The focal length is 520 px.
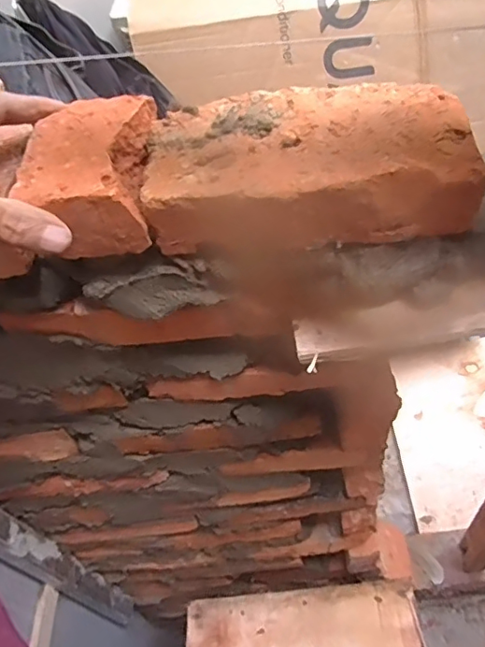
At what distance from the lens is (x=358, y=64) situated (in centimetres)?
97.9

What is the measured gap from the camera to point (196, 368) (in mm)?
423

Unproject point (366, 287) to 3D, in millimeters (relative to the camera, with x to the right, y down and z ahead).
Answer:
(81, -24, 333)

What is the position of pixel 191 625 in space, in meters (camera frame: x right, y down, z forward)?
(-0.067, 0.423, 0.822)

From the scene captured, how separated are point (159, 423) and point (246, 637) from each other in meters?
0.484

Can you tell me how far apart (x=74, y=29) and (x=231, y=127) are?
0.611 m

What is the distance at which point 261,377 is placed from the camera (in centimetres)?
43.8

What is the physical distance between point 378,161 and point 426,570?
101.7 cm

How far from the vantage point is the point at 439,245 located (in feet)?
1.047

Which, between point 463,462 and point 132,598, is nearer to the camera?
point 132,598

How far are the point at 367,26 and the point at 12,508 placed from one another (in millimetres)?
959

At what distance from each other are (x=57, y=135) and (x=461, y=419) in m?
1.278

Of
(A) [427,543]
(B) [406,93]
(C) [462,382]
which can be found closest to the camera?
(B) [406,93]

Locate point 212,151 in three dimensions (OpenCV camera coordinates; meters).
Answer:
(-0.017, -0.101, 0.300)

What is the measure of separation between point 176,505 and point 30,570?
0.636 ft

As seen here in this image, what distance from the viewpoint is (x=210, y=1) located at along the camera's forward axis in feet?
3.166

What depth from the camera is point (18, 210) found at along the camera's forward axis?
0.277 m

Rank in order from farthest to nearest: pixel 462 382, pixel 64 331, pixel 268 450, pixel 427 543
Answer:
pixel 462 382 → pixel 427 543 → pixel 268 450 → pixel 64 331

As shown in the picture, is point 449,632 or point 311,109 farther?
point 449,632

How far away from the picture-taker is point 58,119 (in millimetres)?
323

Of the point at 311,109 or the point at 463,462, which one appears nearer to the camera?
the point at 311,109

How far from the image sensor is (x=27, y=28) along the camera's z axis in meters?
0.648

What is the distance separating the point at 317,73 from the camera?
0.984 meters
